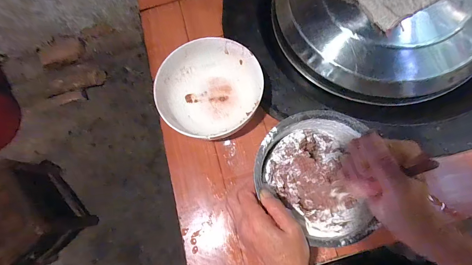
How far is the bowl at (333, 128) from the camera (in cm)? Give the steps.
Edges: (317, 110), (317, 247)
True span ~ 19.6 cm
Apparent span = 247 - 110 = 137 px
Focal length ~ 260 px
Depth = focal length * true span / apparent span = 260 * 19.6 / 137 = 37.2 cm
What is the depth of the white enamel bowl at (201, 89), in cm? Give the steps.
Edges: (153, 88), (264, 88)
True span ~ 20.4 cm
Apparent span = 264 - 153 = 111 px
Depth = focal length * true span / apparent span = 260 * 20.4 / 111 = 47.8 cm
